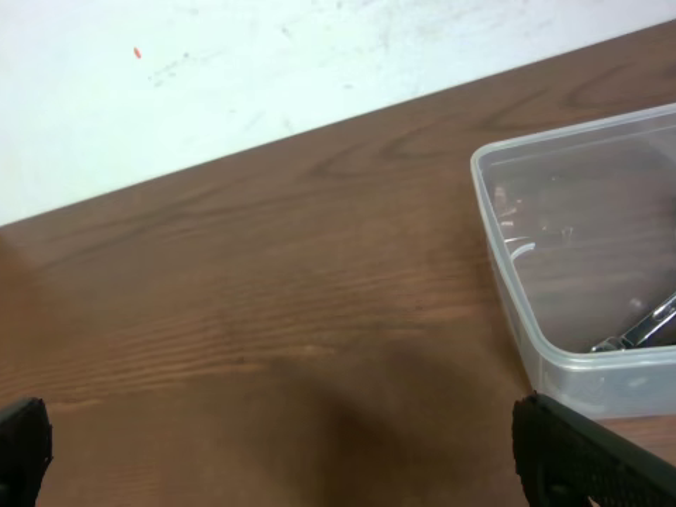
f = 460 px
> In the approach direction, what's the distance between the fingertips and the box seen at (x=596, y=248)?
10.4 in.
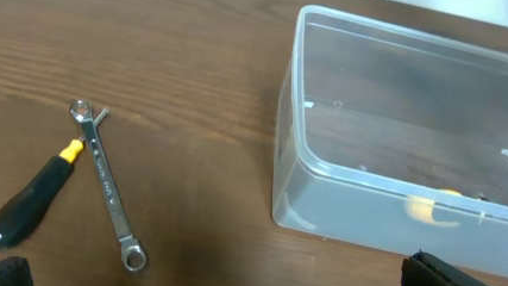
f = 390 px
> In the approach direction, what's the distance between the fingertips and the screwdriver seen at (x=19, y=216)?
5.6 in.
